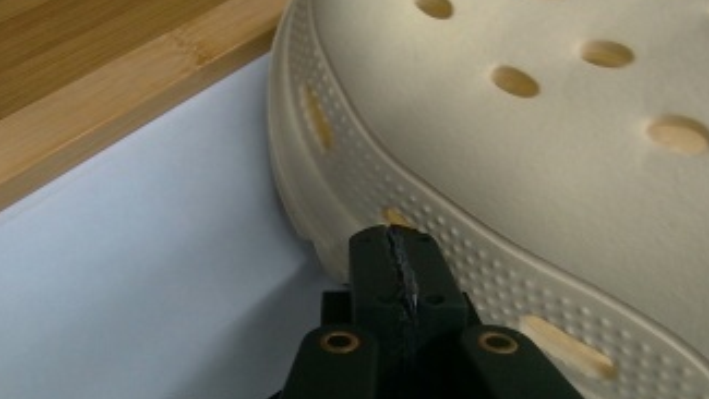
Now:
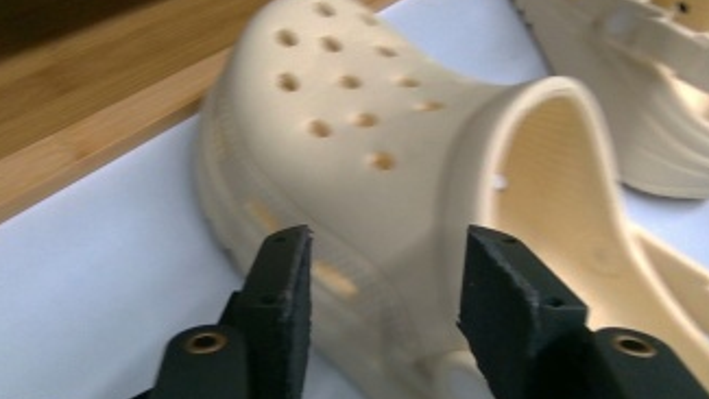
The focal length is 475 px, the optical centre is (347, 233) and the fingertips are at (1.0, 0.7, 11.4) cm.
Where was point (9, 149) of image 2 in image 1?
[118, 52]
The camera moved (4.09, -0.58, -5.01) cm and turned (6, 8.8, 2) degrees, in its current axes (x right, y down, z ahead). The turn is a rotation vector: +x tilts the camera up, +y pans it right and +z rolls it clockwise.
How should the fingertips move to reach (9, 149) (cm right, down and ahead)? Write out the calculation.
Match in image 1: (118, 52)
Lens distortion: small
Corrected for the turn = (118, 52) rotated by (-6, -8.8, -2) degrees = (24, 103)
Shift in y = 103 - 149 = -46 px
Pixels from centre = 103 - 233 = -130 px
Depth = (focal length · move down - pixels from centre · move ahead) / shift = (475 · (-0.58) - (-130) · (-5.01)) / (-46) = (-275.5 - 651.3) / (-46) = -926.8 / (-46) = 20.1 cm
Right of the camera = (x - centre x) · depth / focal length = (9 - 347) · 20.1 / 475 = -14.3 cm
Down from the camera = (y - centre y) · depth / focal length = (149 - 233) · 20.1 / 475 = -3.6 cm
Offset = (right, down, depth) - fingertips = (-14.3, -3.6, 20.1) - (1.0, 0.7, 11.4) = (-15.3, -4.3, 8.7) cm
Between the fingers? no
